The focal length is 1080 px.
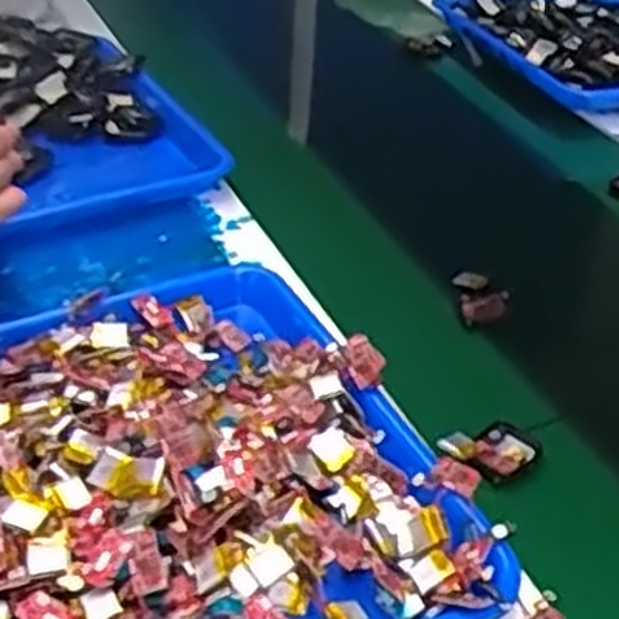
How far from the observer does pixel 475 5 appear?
121.6cm

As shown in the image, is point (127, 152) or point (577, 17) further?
point (577, 17)

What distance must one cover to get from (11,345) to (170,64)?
74.7 cm

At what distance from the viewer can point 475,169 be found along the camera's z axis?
1233mm

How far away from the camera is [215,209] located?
86.6cm

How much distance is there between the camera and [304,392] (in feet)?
2.13

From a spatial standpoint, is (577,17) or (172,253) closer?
(172,253)

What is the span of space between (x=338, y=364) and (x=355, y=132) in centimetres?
82.5

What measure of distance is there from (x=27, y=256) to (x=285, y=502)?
13.68 inches

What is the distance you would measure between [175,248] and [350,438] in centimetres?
27.3

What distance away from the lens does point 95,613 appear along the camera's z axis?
513 mm

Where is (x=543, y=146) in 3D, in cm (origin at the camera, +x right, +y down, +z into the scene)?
(25.1, -17.5, 112.5)

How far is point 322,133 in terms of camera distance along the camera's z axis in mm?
1497

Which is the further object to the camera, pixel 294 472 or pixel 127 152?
pixel 127 152

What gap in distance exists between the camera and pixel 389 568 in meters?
0.55

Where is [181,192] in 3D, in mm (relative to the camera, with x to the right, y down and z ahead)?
(-100, -94, 868)

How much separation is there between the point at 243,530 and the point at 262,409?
0.10 m

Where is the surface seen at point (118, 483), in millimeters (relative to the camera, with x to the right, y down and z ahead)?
(-94, 86, 561)

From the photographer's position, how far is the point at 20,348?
0.68 m

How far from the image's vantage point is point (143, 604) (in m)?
0.52

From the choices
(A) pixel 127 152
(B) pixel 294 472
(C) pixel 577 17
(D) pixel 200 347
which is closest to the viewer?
(B) pixel 294 472

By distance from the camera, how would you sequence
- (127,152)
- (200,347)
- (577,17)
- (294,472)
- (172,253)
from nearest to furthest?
(294,472)
(200,347)
(172,253)
(127,152)
(577,17)

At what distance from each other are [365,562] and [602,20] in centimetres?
79.5
